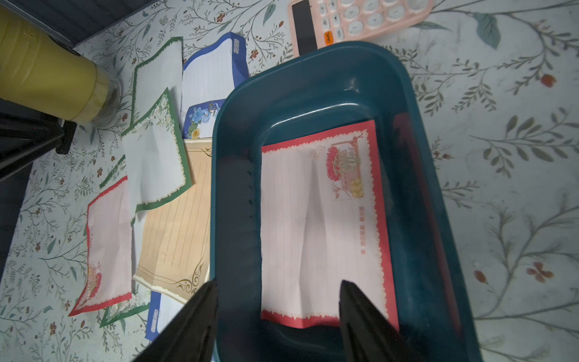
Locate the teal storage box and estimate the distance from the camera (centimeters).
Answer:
[312,62], 17.7 centimeters

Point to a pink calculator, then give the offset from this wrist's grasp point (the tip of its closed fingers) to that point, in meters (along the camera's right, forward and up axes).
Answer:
(361, 18), offset (0.086, 0.122, 0.209)

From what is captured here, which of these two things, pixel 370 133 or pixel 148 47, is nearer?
pixel 370 133

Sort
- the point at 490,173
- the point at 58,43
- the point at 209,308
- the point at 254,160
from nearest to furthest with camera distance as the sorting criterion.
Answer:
the point at 209,308 → the point at 490,173 → the point at 254,160 → the point at 58,43

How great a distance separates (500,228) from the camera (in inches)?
6.02

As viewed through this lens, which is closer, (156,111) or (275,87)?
(275,87)

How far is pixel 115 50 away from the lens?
438 mm

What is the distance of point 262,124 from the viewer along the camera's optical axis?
23.1 centimetres

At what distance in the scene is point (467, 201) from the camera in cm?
16.4

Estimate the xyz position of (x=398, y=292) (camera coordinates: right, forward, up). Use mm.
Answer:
(97, 167, -88)

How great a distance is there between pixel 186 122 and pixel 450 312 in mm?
339

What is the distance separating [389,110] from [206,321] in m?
0.182

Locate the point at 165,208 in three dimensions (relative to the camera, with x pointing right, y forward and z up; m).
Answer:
(-0.159, 0.279, -0.040)

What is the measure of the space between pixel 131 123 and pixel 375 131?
398 millimetres

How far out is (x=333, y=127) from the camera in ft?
0.698

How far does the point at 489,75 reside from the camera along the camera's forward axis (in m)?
0.174

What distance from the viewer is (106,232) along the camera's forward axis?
1.070 feet

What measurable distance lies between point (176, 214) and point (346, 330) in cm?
24.6

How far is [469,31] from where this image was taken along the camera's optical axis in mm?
186
